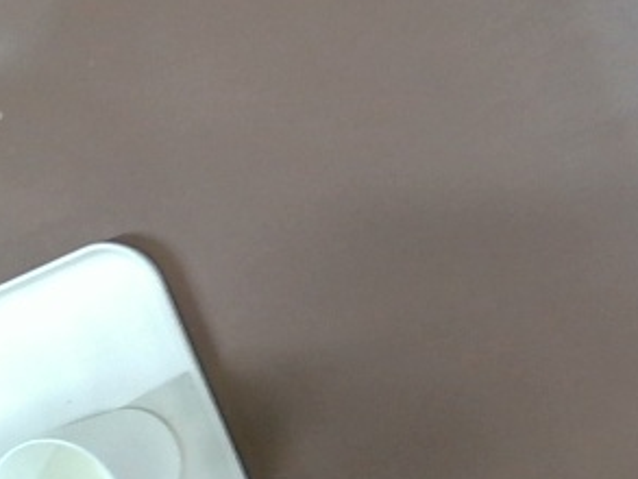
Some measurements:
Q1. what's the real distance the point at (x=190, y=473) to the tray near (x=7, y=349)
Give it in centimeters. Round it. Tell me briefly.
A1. Roughly 13cm.

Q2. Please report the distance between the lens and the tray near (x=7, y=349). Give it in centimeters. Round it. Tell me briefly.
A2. About 50cm from the camera.

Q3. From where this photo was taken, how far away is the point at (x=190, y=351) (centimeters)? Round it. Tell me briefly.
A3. 46cm from the camera.

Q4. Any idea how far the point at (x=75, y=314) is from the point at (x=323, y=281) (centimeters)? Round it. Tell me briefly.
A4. roughly 15cm

